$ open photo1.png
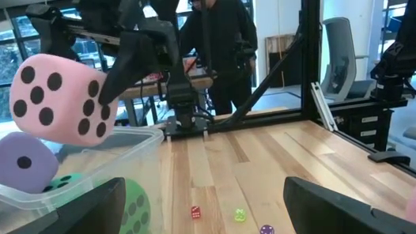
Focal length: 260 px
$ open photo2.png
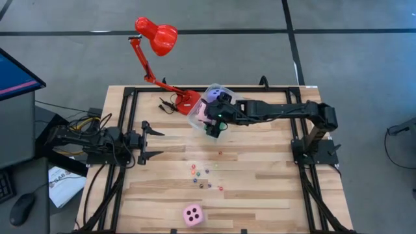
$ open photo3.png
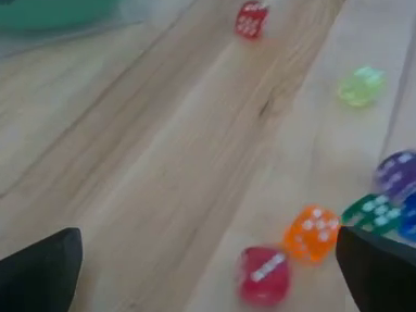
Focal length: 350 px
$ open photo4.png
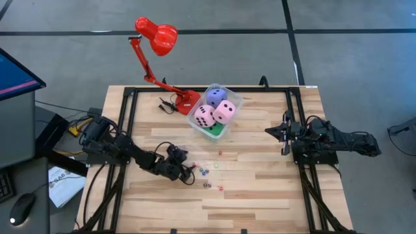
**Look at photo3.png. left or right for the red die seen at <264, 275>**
Looks like right.

